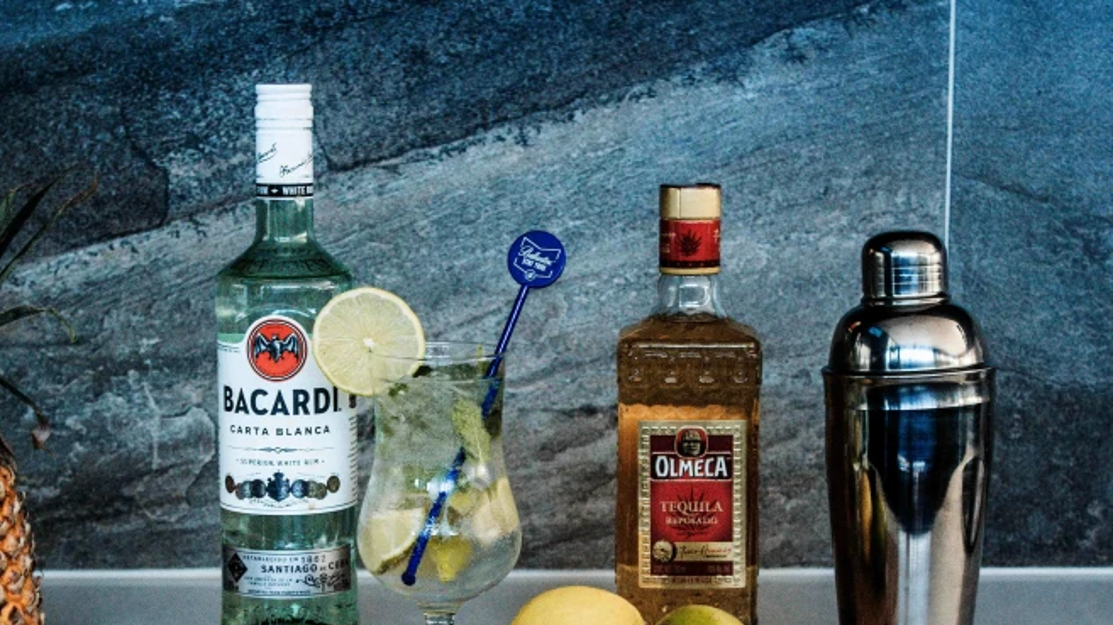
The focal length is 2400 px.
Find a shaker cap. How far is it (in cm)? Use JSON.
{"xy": [905, 314], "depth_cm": 120.4}
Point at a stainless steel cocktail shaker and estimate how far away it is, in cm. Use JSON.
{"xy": [905, 476], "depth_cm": 120.9}
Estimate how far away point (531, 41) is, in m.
1.45
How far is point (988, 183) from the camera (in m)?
1.46
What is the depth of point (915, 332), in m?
1.20
